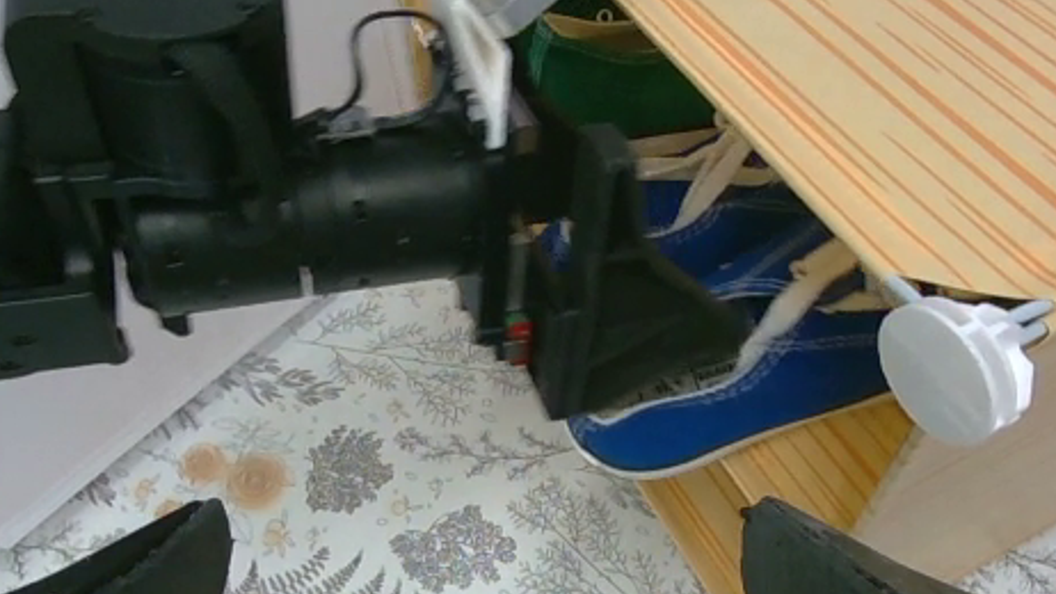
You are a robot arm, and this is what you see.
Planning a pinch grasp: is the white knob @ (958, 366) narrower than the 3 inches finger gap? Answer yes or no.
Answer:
Yes
